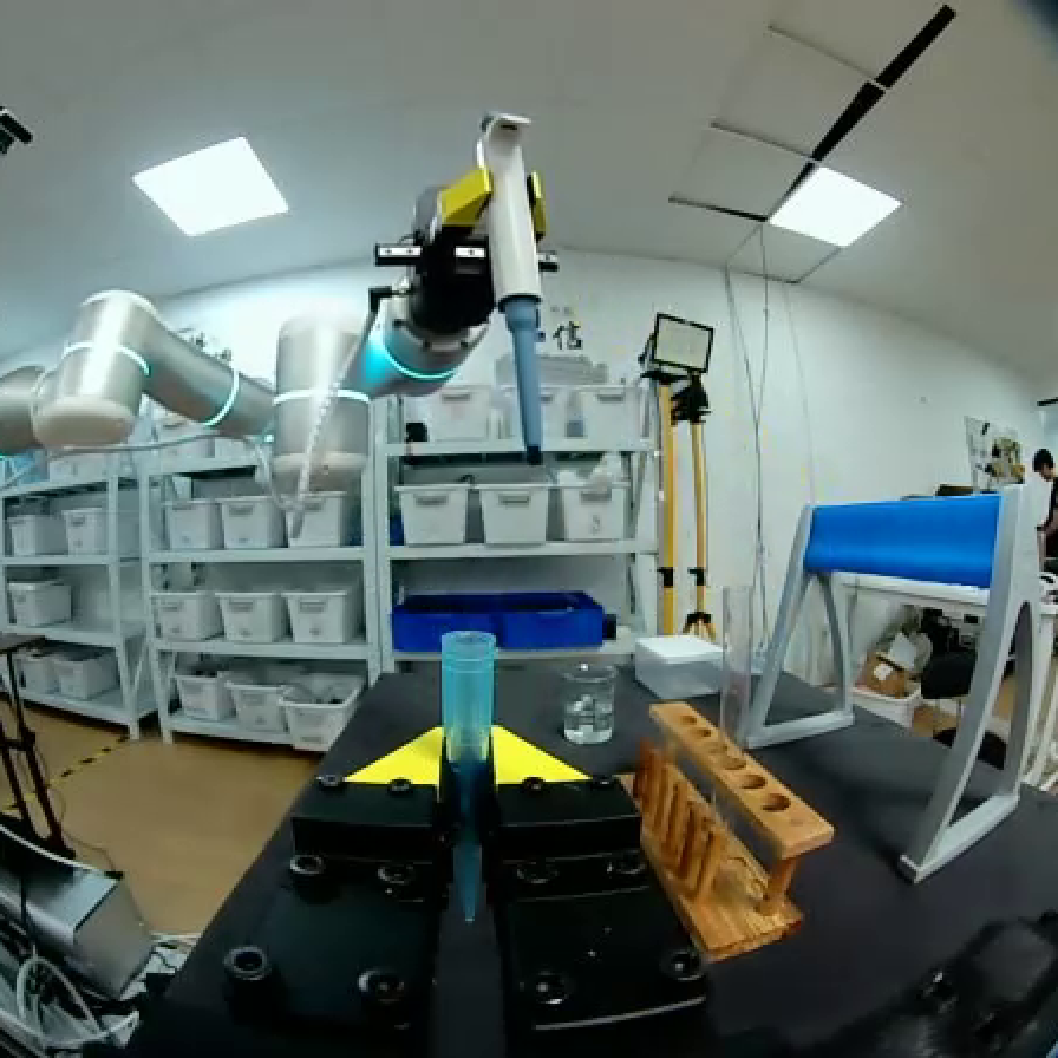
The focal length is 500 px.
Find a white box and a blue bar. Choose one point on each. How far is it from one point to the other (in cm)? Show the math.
White box: at (516, 508), depth ≈ 190.6 cm
Blue bar: at (841, 544), depth ≈ 39.0 cm
Gap in the image plane ≈ 24.7 cm
Depth gap = 190.6 - 39.0 = 151.6 cm
Distance = √(gap in the image plane² + depth gap²) = √(24.7² + 151.6²) = 153.6 cm
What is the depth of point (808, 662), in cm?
237.5
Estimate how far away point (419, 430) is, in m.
2.161
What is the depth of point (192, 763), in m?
1.853
